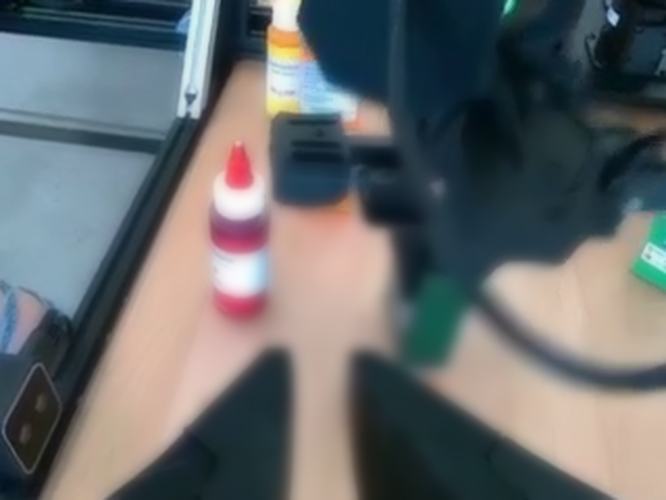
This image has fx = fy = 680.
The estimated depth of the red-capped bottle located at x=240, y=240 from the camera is 37 cm.
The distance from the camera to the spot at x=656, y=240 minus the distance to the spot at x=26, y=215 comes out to -121 cm.
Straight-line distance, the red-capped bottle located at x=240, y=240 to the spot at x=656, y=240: 27 cm.
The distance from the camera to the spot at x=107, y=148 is 189 cm.
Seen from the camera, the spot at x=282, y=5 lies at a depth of 52 cm.
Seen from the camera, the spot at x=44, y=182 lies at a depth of 177 cm.
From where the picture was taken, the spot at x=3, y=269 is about 152 cm away.
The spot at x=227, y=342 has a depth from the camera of 40 cm.
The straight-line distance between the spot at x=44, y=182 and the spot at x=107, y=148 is 21 cm.
